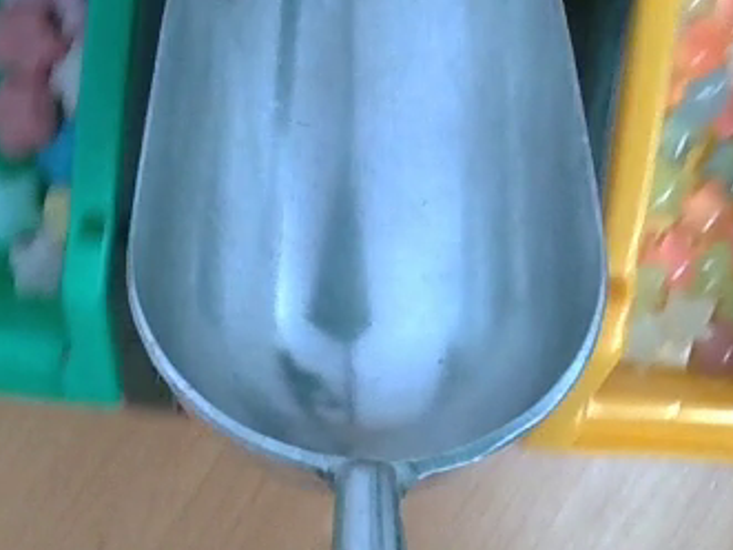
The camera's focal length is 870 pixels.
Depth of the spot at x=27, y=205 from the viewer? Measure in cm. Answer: 26.7 cm.
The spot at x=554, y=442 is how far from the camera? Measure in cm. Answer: 26.3 cm.
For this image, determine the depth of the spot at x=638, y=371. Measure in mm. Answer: 289 mm.
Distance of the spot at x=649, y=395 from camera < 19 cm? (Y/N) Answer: N.
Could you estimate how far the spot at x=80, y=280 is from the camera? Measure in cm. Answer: 20.8 cm.
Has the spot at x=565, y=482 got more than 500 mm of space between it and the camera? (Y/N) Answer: N.
